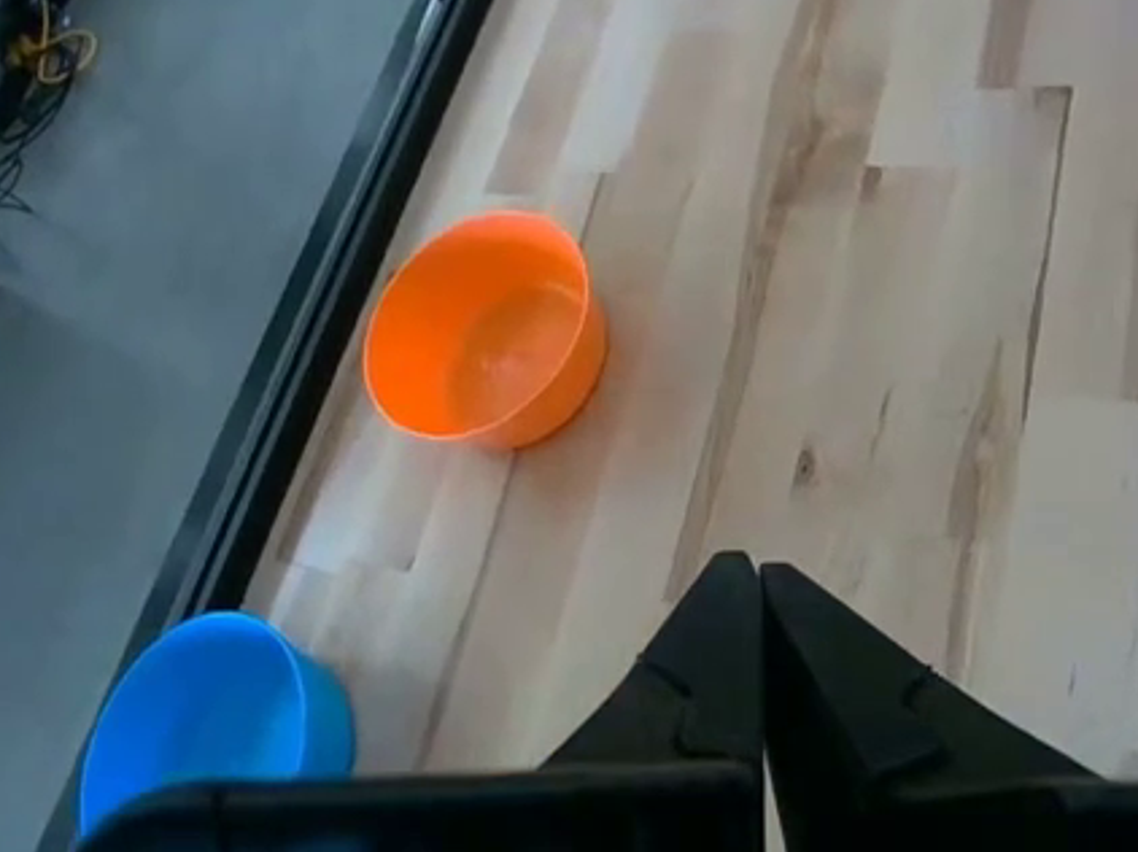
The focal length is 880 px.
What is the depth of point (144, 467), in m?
1.92
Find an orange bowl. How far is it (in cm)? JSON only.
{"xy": [486, 359], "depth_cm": 45.4}
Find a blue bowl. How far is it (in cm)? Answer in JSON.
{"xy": [222, 721], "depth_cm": 41.5}
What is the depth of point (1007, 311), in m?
0.37
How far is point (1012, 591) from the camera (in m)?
0.32
